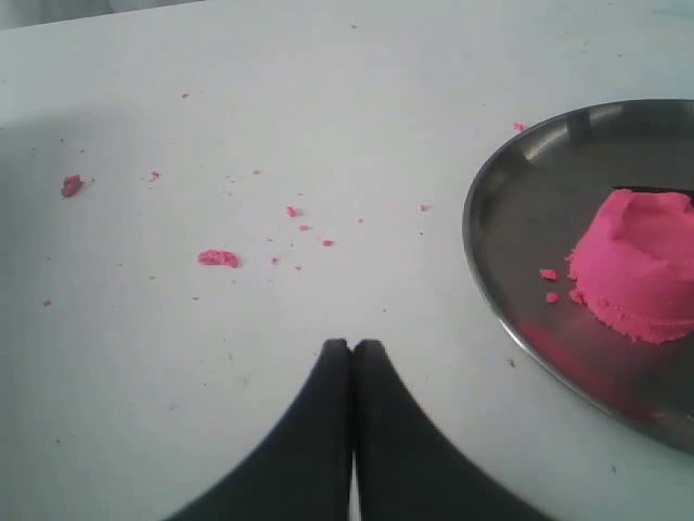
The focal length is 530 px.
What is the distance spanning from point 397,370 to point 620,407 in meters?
0.098

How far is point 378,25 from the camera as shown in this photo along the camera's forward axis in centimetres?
54.6

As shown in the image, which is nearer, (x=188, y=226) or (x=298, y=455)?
(x=298, y=455)

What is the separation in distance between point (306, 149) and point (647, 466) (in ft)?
0.949

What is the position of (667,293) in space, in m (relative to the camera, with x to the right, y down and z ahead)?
(0.145, 0.026, 0.244)

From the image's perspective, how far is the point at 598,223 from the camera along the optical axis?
0.266 m

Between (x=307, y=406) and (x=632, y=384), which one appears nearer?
(x=307, y=406)

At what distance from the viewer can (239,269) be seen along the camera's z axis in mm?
323

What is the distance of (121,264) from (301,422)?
11.40 inches

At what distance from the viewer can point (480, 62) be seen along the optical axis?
47.1 cm

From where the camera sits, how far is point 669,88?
413mm

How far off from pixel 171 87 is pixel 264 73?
3.44 inches

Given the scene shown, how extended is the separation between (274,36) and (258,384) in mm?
404

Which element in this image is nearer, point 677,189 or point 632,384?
point 632,384

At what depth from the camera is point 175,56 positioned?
0.547 meters

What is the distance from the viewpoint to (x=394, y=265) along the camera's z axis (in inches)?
12.30

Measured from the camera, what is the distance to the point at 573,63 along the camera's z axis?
0.452m

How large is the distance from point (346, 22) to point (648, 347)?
0.434m

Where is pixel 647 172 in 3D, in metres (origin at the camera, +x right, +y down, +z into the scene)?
(0.193, -0.041, 0.344)

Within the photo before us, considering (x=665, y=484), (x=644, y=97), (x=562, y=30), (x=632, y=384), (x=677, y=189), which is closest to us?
(x=665, y=484)

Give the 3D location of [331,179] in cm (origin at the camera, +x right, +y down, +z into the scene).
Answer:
(-1.0, -4.0, 37.7)

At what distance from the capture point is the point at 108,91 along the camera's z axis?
20.07 inches

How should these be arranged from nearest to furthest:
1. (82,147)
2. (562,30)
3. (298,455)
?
1. (298,455)
2. (82,147)
3. (562,30)
